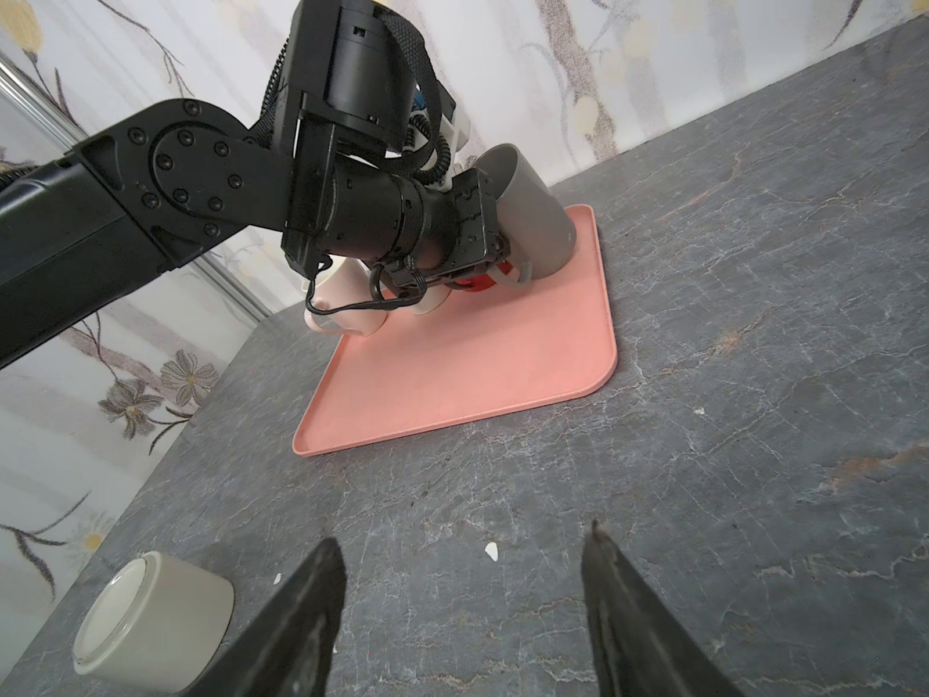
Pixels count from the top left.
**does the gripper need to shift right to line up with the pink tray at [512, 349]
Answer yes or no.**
yes

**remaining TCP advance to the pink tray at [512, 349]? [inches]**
about 10.9 in

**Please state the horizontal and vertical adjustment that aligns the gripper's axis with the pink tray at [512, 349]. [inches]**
2.2 in right / 3.9 in down

